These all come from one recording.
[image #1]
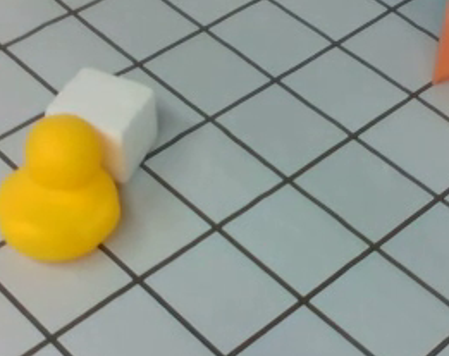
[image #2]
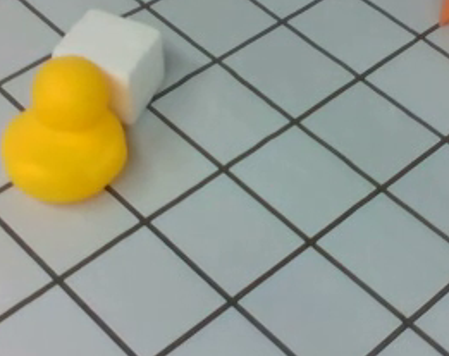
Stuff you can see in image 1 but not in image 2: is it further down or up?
Up.
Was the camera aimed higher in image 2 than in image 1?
No.
